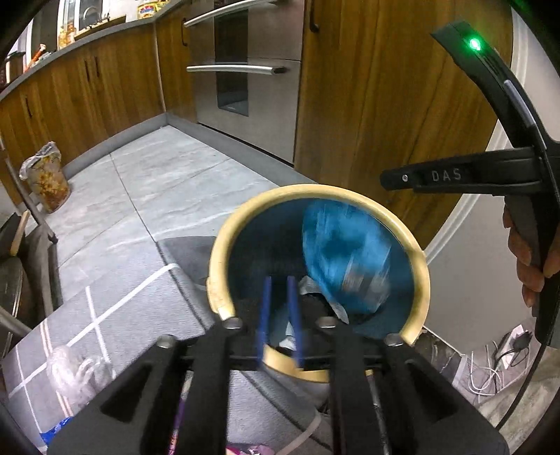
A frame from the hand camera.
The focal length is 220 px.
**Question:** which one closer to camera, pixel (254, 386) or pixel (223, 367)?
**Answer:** pixel (223, 367)

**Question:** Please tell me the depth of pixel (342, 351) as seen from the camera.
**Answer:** 2.4in

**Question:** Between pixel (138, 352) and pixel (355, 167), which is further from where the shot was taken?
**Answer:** pixel (355, 167)

